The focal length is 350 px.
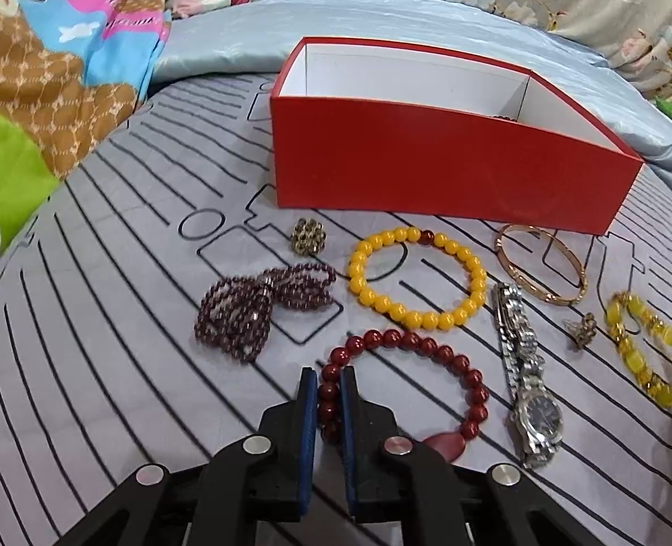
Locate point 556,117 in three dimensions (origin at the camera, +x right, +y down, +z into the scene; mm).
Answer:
(196, -139, 244)

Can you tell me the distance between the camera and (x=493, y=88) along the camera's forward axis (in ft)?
0.954

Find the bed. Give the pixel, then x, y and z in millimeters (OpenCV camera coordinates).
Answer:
(99, 373), at (-100, 42, 120)

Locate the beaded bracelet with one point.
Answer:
(418, 281)

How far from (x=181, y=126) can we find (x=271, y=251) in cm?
18.3

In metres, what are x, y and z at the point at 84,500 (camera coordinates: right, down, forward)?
(-0.094, 0.084, 0.084)

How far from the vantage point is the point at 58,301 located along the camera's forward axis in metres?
0.141

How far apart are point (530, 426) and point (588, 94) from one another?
0.558 meters

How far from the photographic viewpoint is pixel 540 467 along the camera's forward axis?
0.105 m

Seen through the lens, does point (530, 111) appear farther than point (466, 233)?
Yes

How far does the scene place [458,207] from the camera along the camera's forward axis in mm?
189

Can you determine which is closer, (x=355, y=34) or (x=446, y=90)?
(x=446, y=90)

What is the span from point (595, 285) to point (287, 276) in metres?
0.177

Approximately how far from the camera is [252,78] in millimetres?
352

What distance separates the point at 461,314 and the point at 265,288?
0.085 m

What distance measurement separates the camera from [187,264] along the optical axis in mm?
162

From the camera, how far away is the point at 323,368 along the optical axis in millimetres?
129

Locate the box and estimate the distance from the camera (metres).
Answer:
[447, 167], 0.169 metres

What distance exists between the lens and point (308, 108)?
14.7 cm

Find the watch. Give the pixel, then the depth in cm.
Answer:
[527, 373], 12.8 cm

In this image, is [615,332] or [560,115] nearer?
[615,332]
